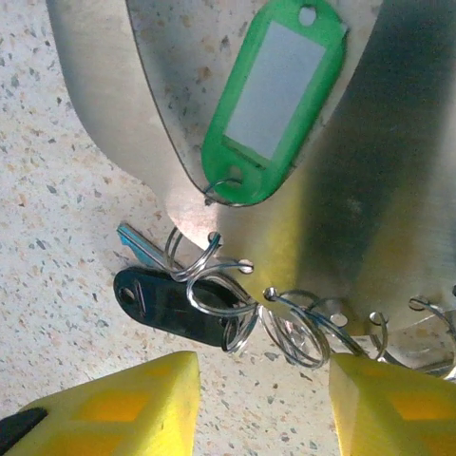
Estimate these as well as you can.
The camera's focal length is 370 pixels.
If the photo were rotated a quarter turn clockwise, would the key seen at (x=140, y=245) end up nearer the bottom or top?
=> Top.
Which edge of the image, right or left, should be trimmed inward to remove the black tag seen at (x=173, y=304) while keeping the green tag seen at (x=273, y=100)?
=> Left.
Which way would you flick the black tag seen at (x=173, y=304), right or left from the camera's view, to widen its gap to the green tag seen at (x=273, y=100)?
=> Left.
